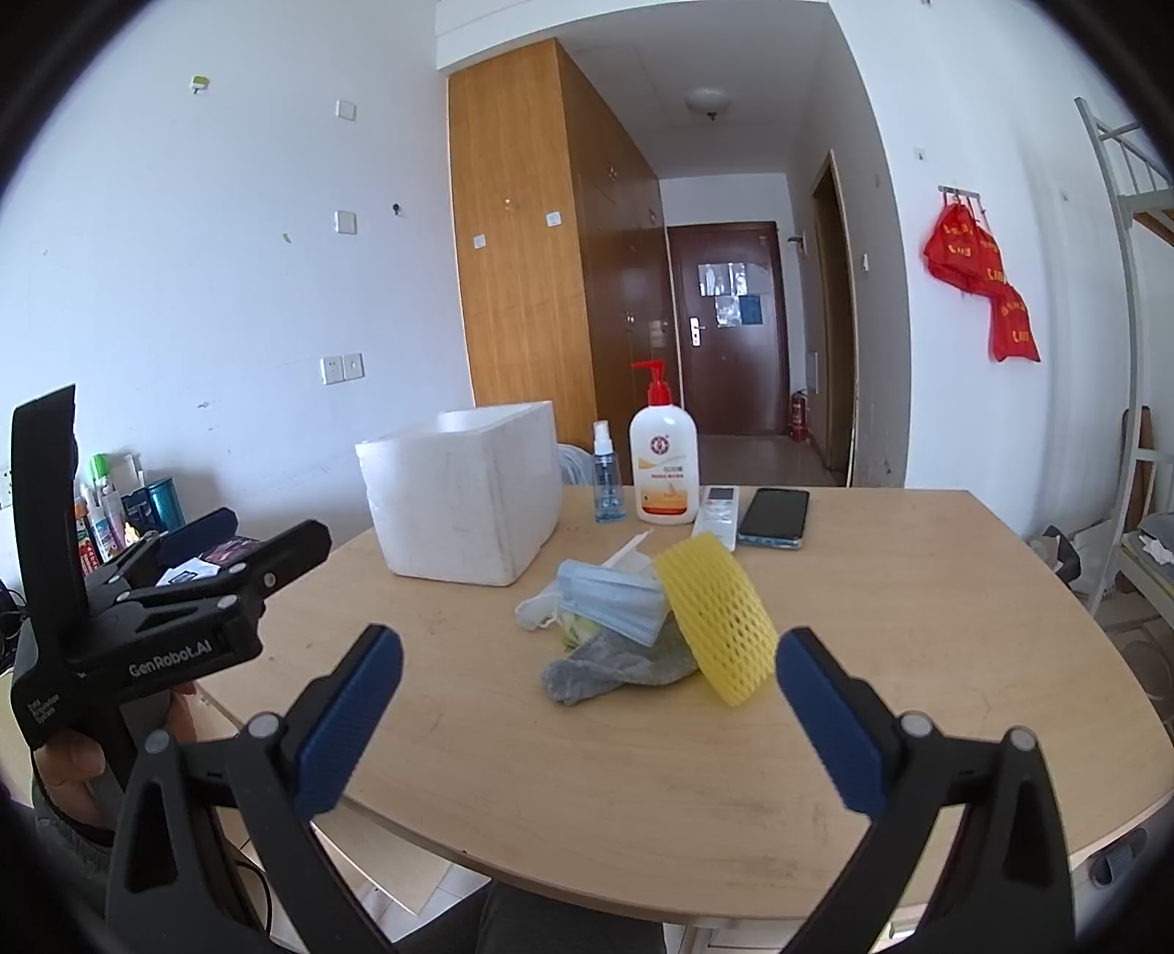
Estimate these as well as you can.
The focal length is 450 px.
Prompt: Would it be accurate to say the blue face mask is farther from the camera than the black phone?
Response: no

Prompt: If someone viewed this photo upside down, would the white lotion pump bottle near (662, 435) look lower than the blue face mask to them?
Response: yes

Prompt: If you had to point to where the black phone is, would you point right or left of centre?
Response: right

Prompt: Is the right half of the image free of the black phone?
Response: no

